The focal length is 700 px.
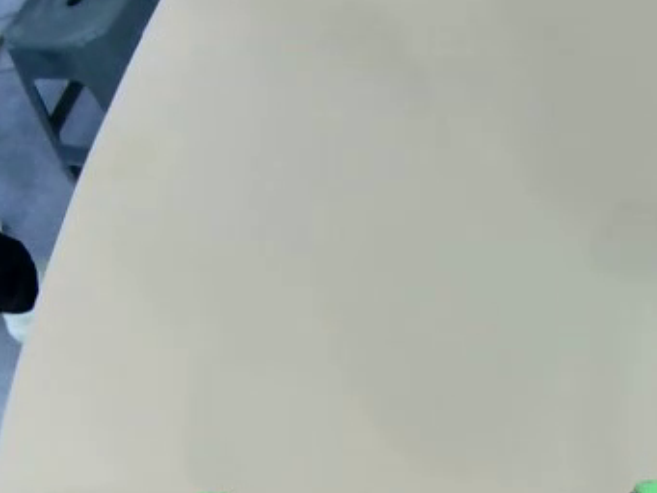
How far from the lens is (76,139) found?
1567 millimetres

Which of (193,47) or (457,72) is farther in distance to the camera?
(193,47)

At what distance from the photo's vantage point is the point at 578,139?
36.5 cm

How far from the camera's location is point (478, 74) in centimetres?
39.7

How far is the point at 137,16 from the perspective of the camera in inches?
48.78

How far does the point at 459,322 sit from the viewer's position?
0.325m

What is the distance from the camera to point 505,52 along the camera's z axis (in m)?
0.403

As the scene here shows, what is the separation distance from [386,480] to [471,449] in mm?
40

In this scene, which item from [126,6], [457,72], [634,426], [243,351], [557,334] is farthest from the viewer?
[126,6]

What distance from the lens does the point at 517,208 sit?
0.350 m

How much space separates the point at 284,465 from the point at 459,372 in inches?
3.58

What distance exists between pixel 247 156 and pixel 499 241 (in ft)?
0.488

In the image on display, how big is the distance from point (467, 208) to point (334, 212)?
2.71 inches

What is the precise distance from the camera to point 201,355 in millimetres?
339

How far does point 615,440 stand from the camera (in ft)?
0.935

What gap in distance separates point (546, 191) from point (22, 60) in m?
1.192

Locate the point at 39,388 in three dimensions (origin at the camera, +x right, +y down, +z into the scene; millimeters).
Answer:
(-156, 71, 347)

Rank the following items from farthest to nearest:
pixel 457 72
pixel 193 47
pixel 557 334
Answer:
pixel 193 47 > pixel 457 72 > pixel 557 334

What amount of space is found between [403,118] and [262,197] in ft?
0.296

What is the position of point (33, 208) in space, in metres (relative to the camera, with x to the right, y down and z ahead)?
(-0.702, -0.099, 1.567)

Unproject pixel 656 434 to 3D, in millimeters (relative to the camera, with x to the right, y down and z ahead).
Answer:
(146, 84, 282)

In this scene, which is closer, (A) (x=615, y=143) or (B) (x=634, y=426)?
(B) (x=634, y=426)

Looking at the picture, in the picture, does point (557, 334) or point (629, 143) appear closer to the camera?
point (557, 334)
